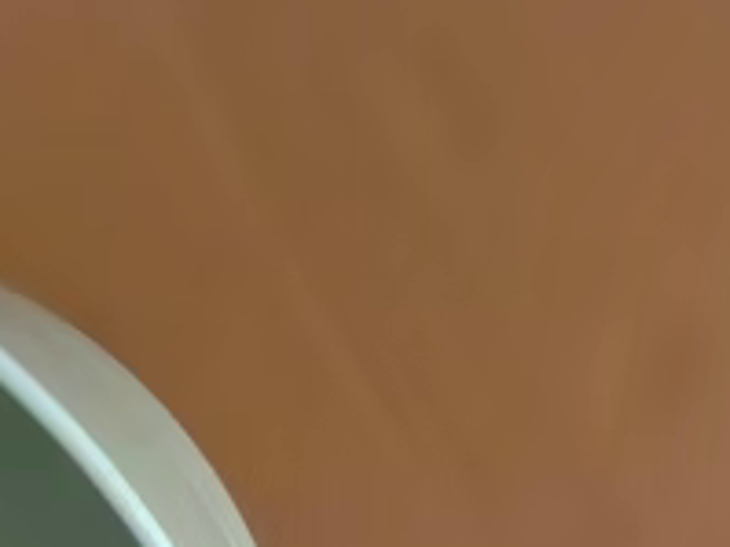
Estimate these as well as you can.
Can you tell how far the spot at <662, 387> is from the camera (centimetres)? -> 38.3 cm
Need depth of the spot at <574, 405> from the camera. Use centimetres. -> 39.1 cm
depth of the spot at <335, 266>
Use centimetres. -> 41.3 cm
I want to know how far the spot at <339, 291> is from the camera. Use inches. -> 16.2 in
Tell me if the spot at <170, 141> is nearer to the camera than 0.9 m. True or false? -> true
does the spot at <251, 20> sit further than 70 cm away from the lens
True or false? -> false
